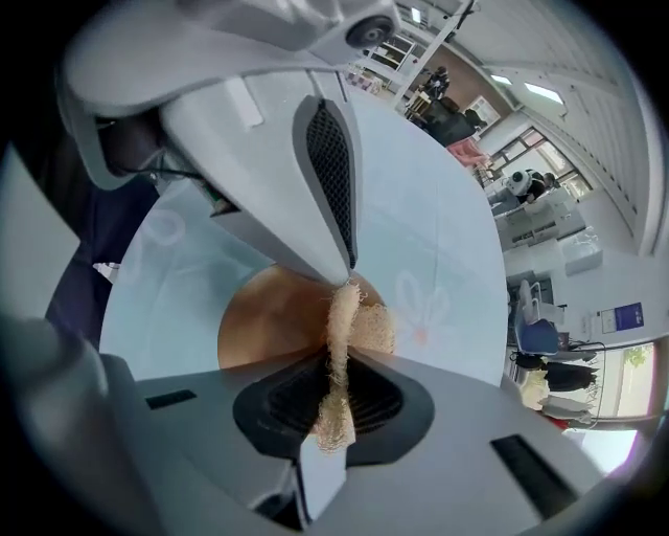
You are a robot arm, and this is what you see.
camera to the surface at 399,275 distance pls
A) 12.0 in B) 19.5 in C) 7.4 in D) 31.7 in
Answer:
C
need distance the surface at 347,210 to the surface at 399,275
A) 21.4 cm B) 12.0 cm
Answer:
B
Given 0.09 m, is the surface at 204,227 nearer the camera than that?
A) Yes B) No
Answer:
B
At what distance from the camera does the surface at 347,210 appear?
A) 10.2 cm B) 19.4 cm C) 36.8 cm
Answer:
A
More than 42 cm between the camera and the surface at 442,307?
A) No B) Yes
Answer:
A
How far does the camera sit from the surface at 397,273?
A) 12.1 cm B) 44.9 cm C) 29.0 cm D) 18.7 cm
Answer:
D
